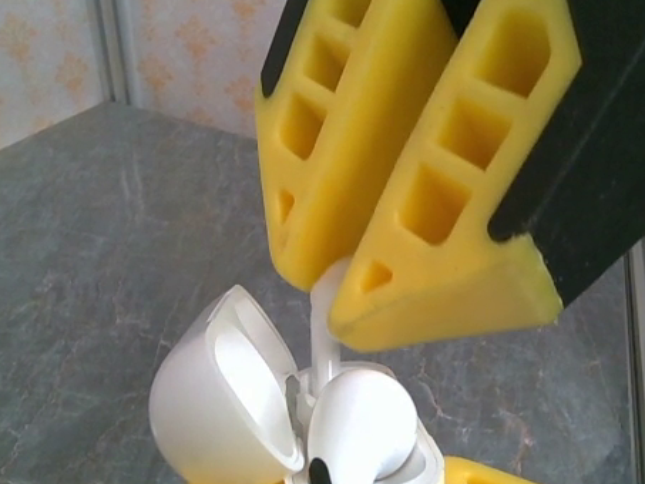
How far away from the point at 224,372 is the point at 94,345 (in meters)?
0.413

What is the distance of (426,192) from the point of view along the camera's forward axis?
8.9cm

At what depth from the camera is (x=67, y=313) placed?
18.27 inches

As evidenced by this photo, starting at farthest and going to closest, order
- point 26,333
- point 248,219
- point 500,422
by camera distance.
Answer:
point 248,219 > point 26,333 > point 500,422

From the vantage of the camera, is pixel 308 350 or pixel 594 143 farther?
pixel 308 350

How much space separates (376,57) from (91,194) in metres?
0.576

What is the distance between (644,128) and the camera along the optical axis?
0.077 meters

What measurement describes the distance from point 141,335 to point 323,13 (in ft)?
1.289

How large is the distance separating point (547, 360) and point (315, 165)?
1.372 ft

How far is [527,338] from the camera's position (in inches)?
18.77

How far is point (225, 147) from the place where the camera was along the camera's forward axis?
28.66 inches

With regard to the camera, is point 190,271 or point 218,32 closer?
point 190,271

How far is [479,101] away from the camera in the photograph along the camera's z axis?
0.080 meters

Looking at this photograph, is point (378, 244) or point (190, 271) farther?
point (190, 271)

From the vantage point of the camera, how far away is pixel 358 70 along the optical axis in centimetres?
9.6

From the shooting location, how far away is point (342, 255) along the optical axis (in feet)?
0.375

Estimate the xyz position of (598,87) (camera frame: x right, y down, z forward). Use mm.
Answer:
(34, -19, 68)

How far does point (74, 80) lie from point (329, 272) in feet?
2.612

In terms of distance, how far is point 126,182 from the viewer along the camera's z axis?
2.097 feet

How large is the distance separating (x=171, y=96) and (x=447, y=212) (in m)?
0.811

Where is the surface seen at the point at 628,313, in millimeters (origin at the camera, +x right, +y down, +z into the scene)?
(297, 69, 517)

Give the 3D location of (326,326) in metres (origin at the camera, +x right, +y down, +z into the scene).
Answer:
(0.001, 0.015, 0.099)

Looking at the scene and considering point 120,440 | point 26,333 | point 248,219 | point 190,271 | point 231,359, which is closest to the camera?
point 231,359
